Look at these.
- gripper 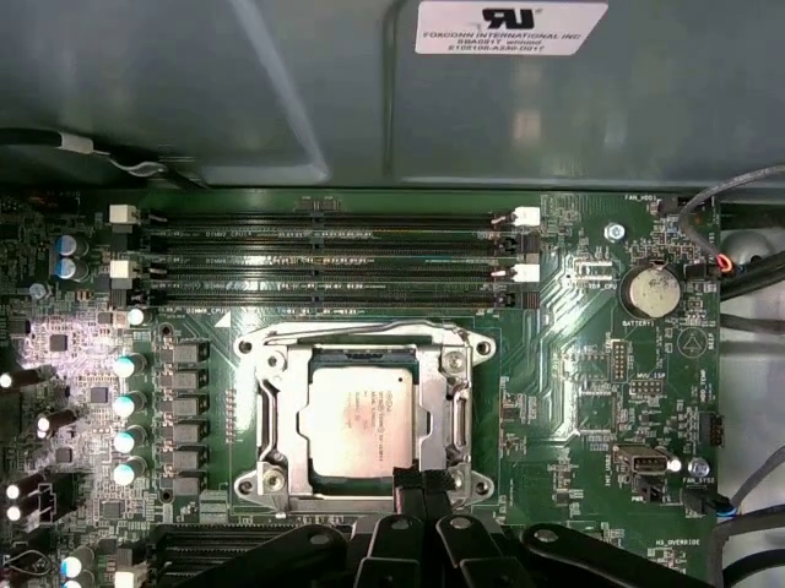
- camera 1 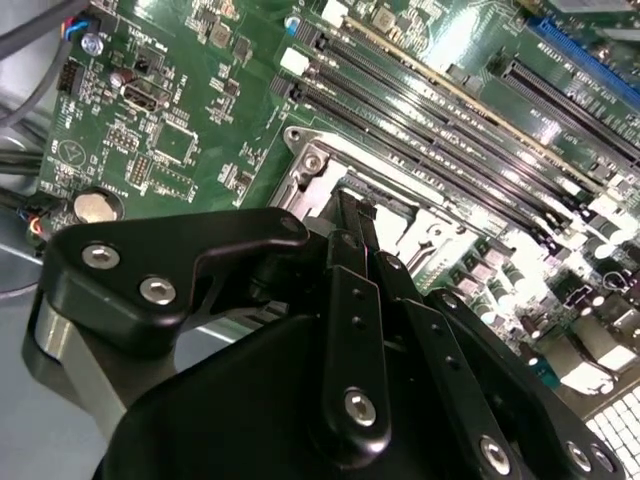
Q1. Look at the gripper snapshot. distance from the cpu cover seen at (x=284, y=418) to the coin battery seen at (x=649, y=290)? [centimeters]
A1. 14.9 cm

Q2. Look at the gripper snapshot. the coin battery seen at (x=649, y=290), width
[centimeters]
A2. 2.3 cm

